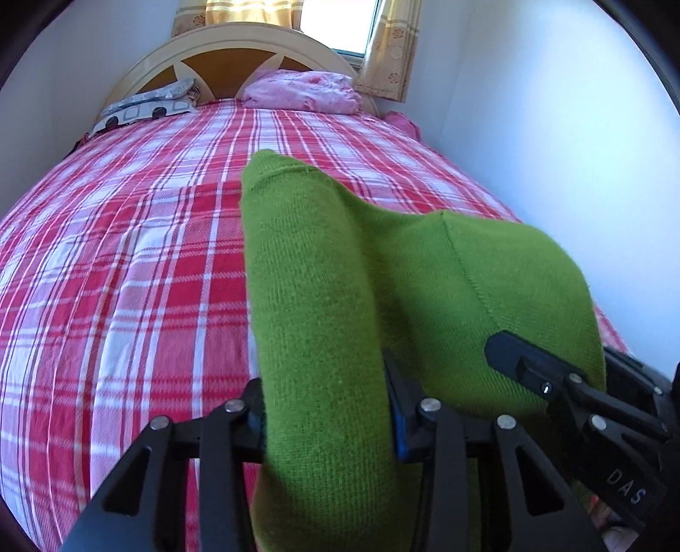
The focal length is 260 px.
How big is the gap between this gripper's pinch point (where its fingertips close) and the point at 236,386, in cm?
7.3

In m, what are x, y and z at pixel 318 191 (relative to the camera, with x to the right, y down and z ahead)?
(-0.009, -0.058, 0.143)

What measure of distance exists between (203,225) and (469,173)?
1786 millimetres

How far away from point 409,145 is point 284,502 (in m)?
0.90

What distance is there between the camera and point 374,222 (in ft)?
0.58

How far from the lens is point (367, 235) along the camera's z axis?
17.3 cm

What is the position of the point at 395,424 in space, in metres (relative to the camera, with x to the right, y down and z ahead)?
(0.020, 0.043, 0.076)

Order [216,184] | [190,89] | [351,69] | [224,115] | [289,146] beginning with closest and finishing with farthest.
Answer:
1. [216,184]
2. [289,146]
3. [224,115]
4. [190,89]
5. [351,69]

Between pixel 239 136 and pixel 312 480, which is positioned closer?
pixel 312 480

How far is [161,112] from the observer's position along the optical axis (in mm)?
796

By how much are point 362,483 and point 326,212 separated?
0.12 meters

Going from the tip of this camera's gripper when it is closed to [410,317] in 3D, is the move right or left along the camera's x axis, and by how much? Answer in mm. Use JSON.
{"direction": "right", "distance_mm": 43}

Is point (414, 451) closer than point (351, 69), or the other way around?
point (414, 451)

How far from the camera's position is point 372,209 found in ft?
0.58

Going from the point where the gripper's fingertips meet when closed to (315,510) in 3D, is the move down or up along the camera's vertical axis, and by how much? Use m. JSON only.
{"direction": "down", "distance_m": 0.029}

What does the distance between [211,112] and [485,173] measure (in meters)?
1.59

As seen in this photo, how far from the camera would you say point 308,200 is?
13.5cm

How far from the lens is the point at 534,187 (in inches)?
41.17

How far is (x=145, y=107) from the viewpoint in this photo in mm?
753

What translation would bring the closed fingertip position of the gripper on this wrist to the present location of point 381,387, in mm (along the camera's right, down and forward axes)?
(17, -2, -46)

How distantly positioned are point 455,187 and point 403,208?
9.14 inches

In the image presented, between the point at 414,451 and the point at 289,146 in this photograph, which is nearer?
the point at 414,451

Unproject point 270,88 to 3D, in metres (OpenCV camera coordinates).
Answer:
(-0.281, -0.914, 0.888)

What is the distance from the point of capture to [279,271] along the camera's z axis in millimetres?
107

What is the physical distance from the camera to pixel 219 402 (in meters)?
0.14

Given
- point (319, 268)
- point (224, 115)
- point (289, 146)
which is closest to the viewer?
point (319, 268)

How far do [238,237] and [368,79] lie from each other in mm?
1502
